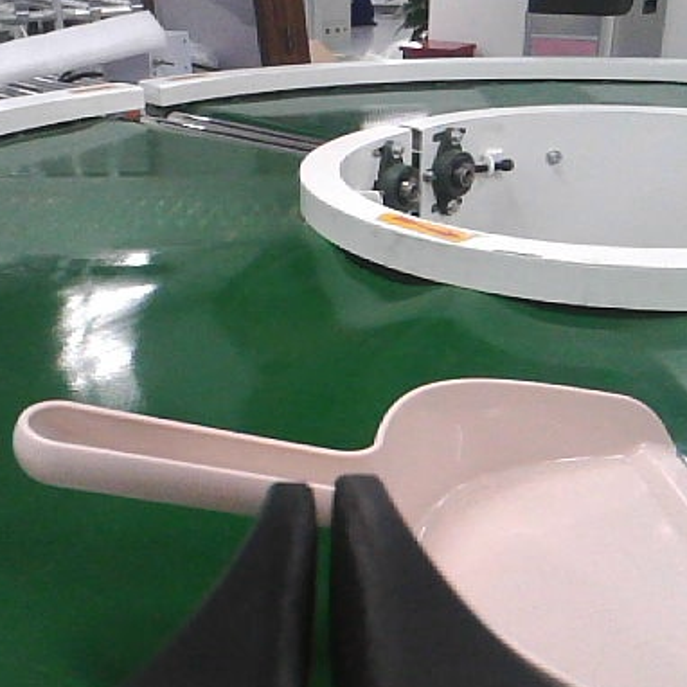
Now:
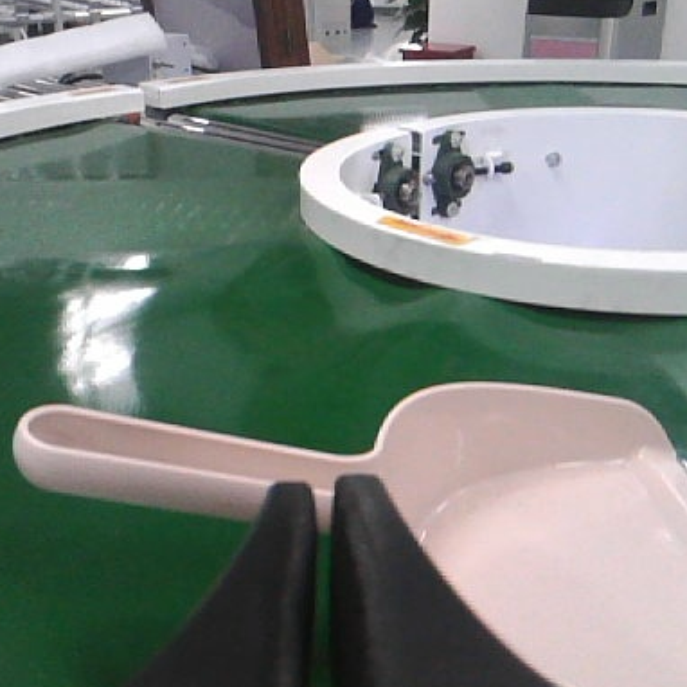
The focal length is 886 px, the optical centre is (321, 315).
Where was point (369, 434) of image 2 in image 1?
[369, 429]
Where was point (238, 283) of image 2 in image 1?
[238, 279]
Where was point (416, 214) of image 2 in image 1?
[416, 211]
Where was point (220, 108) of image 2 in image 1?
[220, 106]
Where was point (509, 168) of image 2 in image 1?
[510, 165]
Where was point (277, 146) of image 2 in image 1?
[278, 144]
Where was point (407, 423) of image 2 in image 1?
[406, 419]
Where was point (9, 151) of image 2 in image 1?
[9, 149]
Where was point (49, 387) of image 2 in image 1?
[49, 383]
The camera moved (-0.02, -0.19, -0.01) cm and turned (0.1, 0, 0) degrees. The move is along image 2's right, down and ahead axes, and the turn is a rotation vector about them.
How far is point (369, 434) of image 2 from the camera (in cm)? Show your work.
Match in image 1: (369, 429)
Lens distortion: small
Corrected for the turn = (369, 429) rotated by (-0.1, 0, 0) degrees = (369, 431)
Parallax in y = 431 - 434 = -3 px, too small to triangulate
Estimated depth ≈ 46.7 cm
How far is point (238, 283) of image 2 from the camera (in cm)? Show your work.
Match in image 1: (238, 279)
Lens distortion: small
Corrected for the turn = (238, 279) rotated by (-0.1, 0, 0) degrees = (238, 281)
Parallax in y = 281 - 283 = -2 px, too small to triangulate
Estimated depth ≈ 67.6 cm
